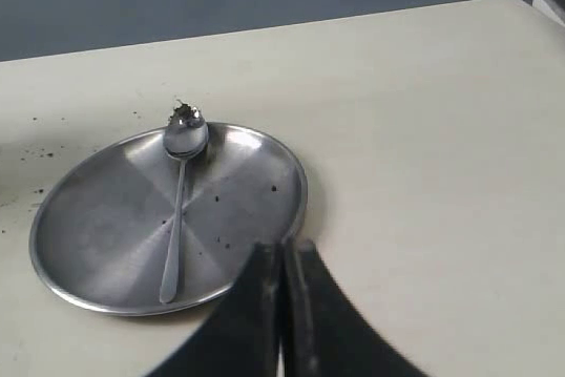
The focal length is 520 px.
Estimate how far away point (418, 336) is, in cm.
30.7
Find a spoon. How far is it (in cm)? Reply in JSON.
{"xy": [186, 133], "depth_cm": 44.3}
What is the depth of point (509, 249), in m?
0.35
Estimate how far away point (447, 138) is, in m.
0.46
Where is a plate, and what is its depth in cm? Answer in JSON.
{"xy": [102, 225], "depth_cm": 39.9}
